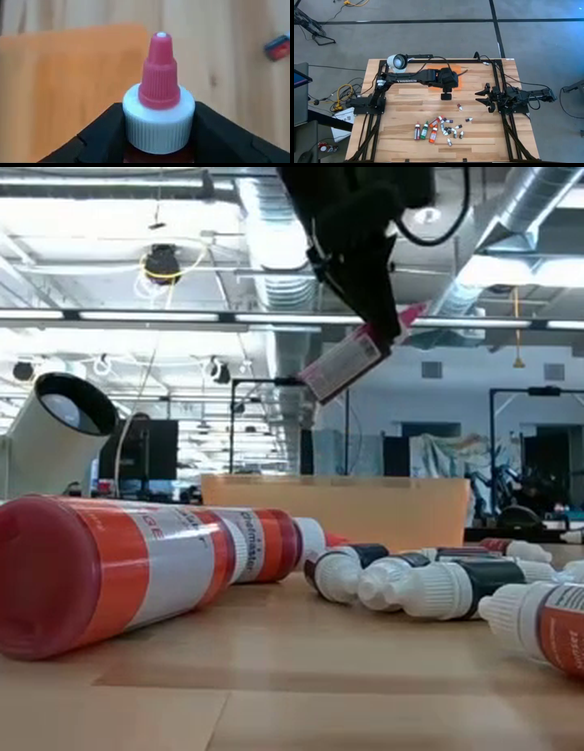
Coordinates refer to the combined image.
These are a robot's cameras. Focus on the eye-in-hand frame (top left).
Aim at the pink nozzle located at (159, 67) image vertical direction:
up
the pink nozzle located at (159, 67) camera distance:
3.5 inches
